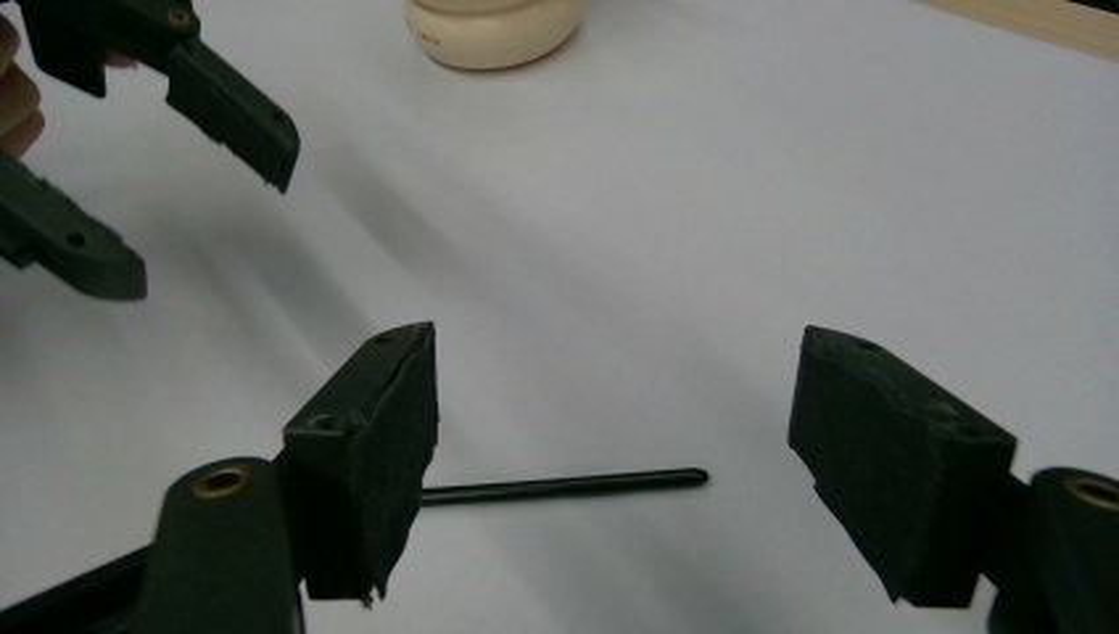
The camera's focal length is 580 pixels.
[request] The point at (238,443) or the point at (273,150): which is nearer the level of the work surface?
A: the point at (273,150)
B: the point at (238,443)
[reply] B
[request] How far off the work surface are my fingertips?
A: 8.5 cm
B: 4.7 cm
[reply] A
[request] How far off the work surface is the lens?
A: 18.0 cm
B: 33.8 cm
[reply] A
